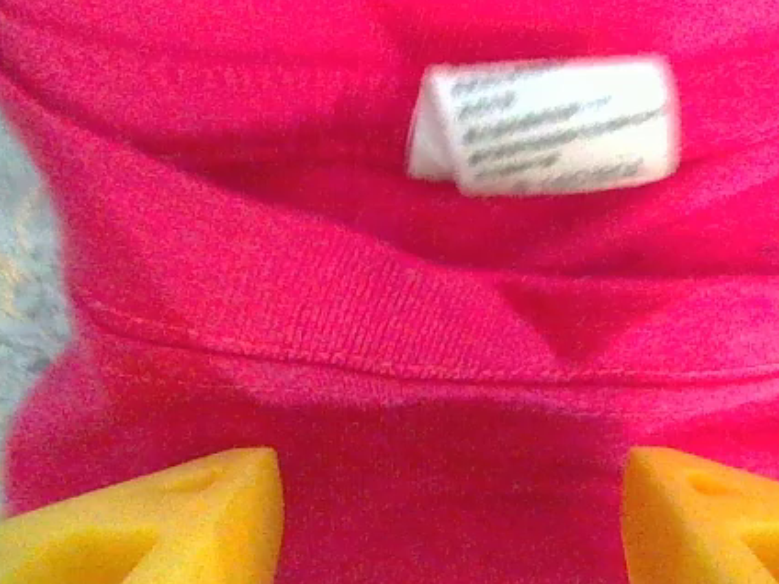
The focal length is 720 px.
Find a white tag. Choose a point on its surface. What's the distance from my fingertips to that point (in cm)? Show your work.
Where the fingertips would meet: at (450, 489), depth ≈ 9.3 cm
White tag: at (541, 123), depth ≈ 11.2 cm
Ahead = object depth - fingertip depth = 11.2 - 9.3 = 1.9 cm
Right of the fingertips ≈ 1.4 cm
Down from the fingertips ≈ -5.0 cm
Distance = √(ahead² + right² + down²) = √(1.9² + 1.4² + (-5.0)²) = 5.5 cm
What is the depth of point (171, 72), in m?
0.111
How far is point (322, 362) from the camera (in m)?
0.110
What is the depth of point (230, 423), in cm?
11.3
